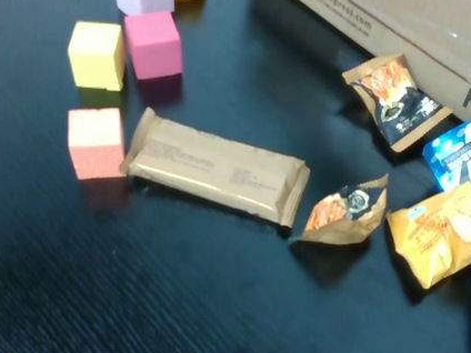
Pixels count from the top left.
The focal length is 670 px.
true length of the brown bar at (x=218, y=169):
13.4 cm
the yellow cube at (x=98, y=51) width estimate:
4.8 cm
the brown bar at (x=218, y=169) - width:
4.9 cm
viewer distance to the orange cube at (x=96, y=139):
48.4 cm
